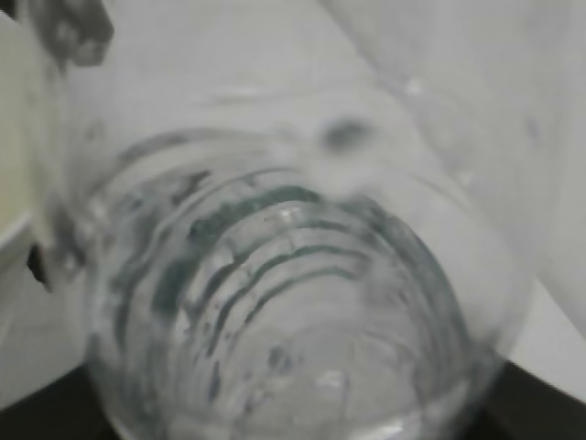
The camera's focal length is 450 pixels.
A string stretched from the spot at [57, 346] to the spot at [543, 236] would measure 15 inches.
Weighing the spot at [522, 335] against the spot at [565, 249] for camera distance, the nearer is the spot at [522, 335].
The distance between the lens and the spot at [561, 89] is 15 inches.
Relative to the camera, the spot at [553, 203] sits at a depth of 16 inches.
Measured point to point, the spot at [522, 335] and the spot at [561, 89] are 8 inches apart.
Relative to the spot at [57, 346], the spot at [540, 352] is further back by 6 inches.
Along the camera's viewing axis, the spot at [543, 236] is 16 inches out.
